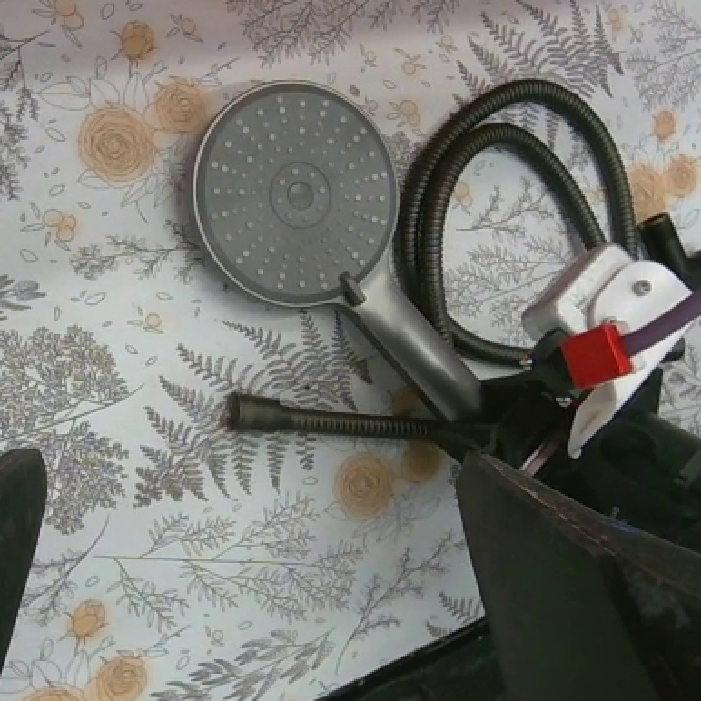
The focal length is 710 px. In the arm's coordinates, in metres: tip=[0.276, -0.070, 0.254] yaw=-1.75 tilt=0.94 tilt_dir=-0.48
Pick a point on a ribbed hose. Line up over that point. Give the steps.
Ribbed hose: pixel (431, 180)
Where the gripper would land: (87, 416)
Error right in the image ~ 0.195 m
Error up in the image ~ 0.137 m
Image right, in the arm's axes = (cos(yaw), sin(yaw)) = (cos(-1.75), sin(-1.75)) = (-0.178, -0.984)
Image up, in the arm's axes = (-sin(yaw), cos(yaw)) = (0.984, -0.178)
Move = error right * image right + error up * image up = 0.195 * (-0.178, -0.984) + 0.137 * (0.984, -0.178) = (0.100, -0.216) m
Goal = tip + move = (0.276, -0.070) + (0.100, -0.216) = (0.376, -0.286) m
Distance to move = sqrt(0.100**2 + (-0.216)**2) = 0.238 m
Lined up to begin with (within 0.02 m)? 0.238 >= 0.02, so no
